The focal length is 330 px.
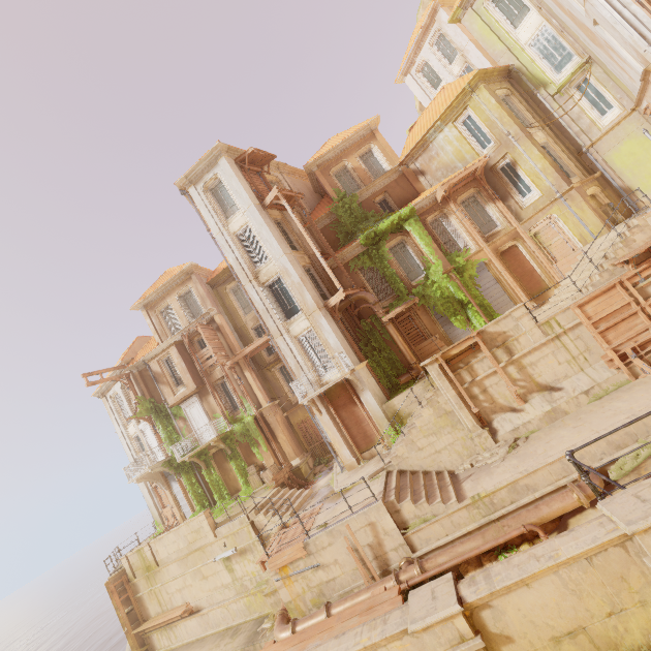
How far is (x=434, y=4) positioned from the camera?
2652 centimetres

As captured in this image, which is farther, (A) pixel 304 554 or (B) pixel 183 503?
(B) pixel 183 503

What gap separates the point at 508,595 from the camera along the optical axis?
11.2ft

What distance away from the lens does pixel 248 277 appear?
20.2m

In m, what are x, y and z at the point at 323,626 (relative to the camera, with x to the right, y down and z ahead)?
(-0.03, 4.33, 4.77)

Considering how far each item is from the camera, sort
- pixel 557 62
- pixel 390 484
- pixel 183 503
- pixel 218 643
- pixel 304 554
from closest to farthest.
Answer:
pixel 304 554 → pixel 390 484 → pixel 218 643 → pixel 557 62 → pixel 183 503

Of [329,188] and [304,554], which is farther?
[329,188]

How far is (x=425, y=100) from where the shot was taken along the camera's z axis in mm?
30794

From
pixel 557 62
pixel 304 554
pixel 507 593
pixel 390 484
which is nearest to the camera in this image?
pixel 507 593

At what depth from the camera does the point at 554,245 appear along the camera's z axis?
1887 centimetres

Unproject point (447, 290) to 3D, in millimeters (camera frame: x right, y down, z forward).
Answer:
(7260, -2069, 19697)

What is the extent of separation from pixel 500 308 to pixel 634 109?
11.5 m

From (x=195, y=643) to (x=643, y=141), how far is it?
35.5 m

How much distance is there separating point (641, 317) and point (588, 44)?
48.4ft

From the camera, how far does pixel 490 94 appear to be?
18.8m

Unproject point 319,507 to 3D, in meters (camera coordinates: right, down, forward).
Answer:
(-0.28, 8.50, 15.46)

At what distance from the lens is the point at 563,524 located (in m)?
10.4

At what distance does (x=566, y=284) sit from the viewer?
1655 centimetres

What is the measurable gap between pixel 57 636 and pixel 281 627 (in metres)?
81.3

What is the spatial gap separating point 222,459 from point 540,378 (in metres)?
20.9

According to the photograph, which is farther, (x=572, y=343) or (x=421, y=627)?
(x=572, y=343)

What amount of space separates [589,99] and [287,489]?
91.8 ft

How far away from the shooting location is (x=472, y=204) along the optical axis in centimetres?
2069
